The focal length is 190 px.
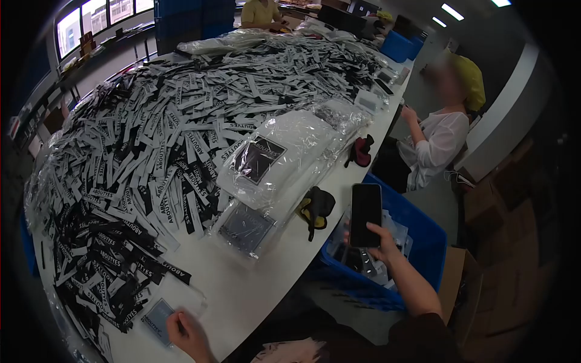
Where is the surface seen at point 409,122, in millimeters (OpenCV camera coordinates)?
(578, -278, 713)

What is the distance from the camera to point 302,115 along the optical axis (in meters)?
0.44

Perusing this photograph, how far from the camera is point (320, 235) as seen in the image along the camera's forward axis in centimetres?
44.7

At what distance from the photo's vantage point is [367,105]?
2.533 ft

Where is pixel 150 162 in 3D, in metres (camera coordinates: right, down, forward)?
(-0.395, -0.052, 0.428)

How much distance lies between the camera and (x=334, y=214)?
48.2 centimetres

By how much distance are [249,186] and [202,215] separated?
0.15m

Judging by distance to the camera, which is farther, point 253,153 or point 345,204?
point 345,204

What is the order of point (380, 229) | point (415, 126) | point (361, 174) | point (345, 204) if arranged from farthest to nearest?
1. point (415, 126)
2. point (361, 174)
3. point (345, 204)
4. point (380, 229)

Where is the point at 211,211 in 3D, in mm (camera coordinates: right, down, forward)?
(-180, 71, 407)

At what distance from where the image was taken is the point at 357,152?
0.60m

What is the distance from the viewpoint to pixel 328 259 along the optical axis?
0.53 m

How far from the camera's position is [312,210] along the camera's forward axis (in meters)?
0.43

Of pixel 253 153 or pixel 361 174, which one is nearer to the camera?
pixel 253 153

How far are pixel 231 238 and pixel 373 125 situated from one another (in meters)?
0.75

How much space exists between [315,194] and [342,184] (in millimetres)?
127

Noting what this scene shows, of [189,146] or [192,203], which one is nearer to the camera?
[192,203]

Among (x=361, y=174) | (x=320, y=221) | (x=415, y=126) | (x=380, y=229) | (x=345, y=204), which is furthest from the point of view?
(x=415, y=126)

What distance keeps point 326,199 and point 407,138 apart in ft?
2.15

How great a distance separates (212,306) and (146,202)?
314 mm

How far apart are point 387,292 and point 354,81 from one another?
3.594ft

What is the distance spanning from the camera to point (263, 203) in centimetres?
34.3

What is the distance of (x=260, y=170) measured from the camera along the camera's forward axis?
0.37 m
